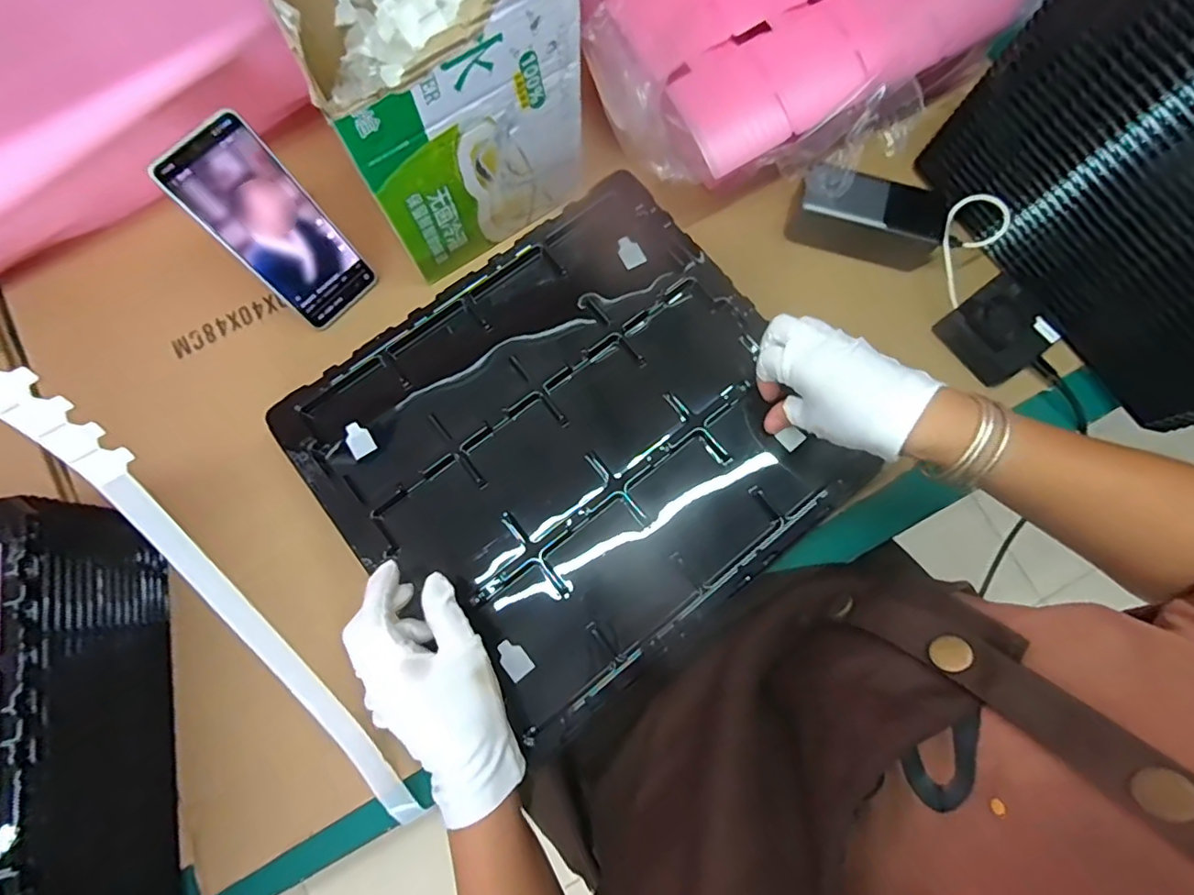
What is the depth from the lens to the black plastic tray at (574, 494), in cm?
46.1
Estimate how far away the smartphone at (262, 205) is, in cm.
46.9
